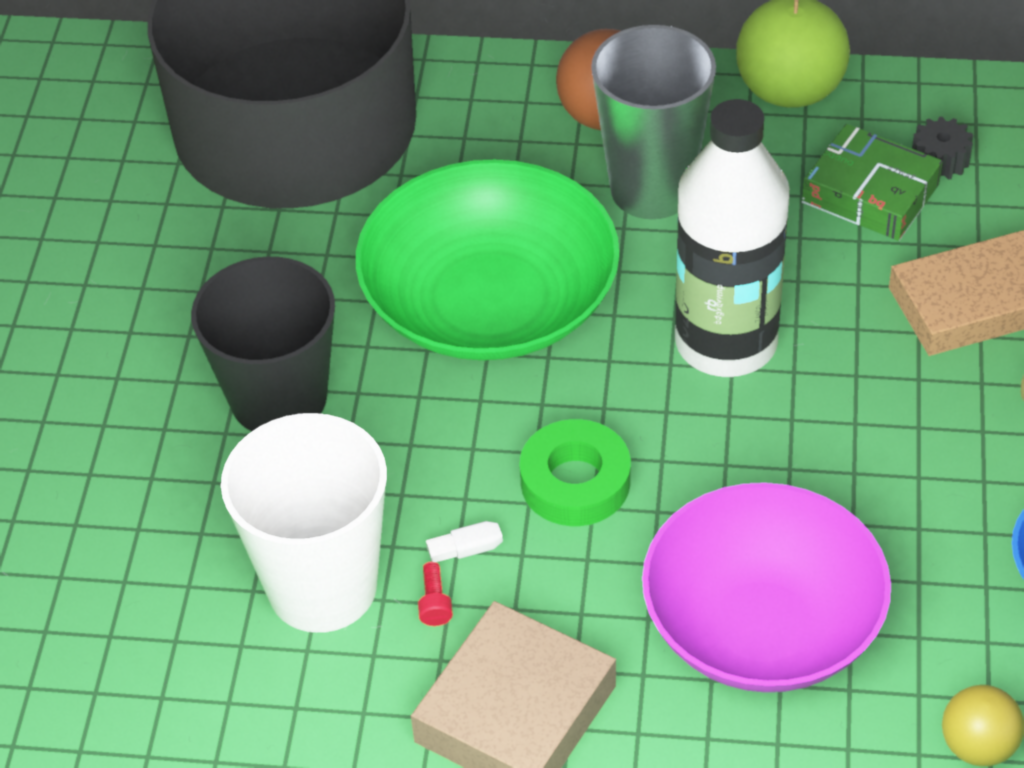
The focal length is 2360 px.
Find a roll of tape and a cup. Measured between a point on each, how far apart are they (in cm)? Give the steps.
Roll of tape: pixel (575, 497), depth ≈ 135.5 cm
Cup: pixel (651, 133), depth ≈ 145.0 cm
Gap in the image plane ≈ 22.5 cm
Depth gap = 145.0 - 135.5 = 9.5 cm
Distance = sqrt(gap in the image plane^2 + depth gap^2) = sqrt(22.5^2 + 9.5^2) = 24.4 cm
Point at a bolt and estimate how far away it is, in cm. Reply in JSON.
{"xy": [433, 598], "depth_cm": 131.3}
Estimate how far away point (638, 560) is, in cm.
134.8
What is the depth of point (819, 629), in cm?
130.8
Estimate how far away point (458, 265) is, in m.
1.496
